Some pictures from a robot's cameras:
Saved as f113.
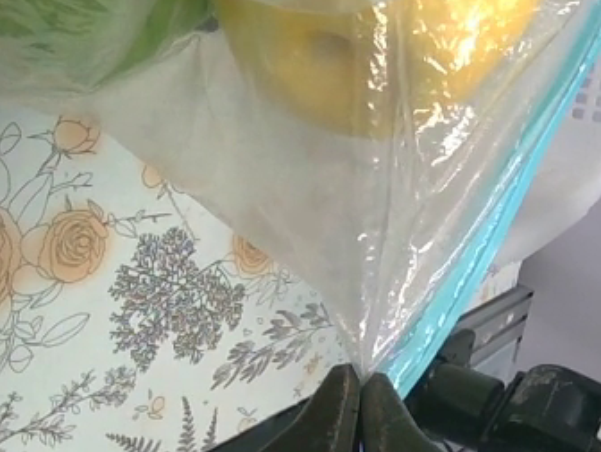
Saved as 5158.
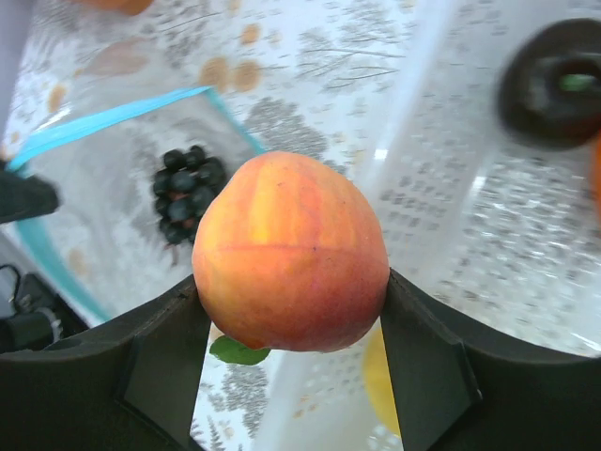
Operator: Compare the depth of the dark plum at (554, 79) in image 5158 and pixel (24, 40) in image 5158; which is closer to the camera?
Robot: the dark plum at (554, 79) in image 5158
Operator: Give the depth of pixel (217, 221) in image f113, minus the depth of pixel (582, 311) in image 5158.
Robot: 3.6 inches
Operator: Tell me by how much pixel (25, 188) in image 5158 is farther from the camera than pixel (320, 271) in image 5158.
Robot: 2.9 inches
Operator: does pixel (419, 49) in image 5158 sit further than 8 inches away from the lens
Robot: yes
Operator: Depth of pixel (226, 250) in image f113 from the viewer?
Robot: 12.6 inches
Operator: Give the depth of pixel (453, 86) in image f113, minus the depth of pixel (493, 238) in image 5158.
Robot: -3.8 inches
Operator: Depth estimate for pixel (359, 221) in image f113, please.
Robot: 5.5 inches
